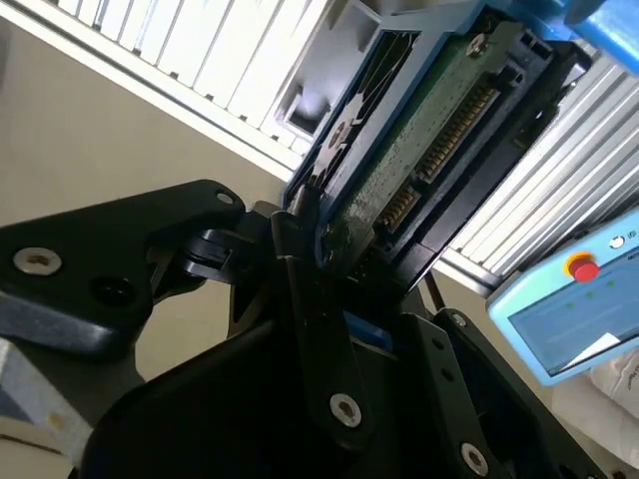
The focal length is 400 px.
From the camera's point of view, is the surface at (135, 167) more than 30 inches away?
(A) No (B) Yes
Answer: B
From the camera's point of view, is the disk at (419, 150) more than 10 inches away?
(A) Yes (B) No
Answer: B
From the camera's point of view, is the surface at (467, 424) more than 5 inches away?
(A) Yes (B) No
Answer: B
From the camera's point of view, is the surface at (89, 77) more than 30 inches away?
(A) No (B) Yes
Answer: B
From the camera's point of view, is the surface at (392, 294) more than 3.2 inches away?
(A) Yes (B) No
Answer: A
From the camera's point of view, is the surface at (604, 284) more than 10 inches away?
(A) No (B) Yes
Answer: B
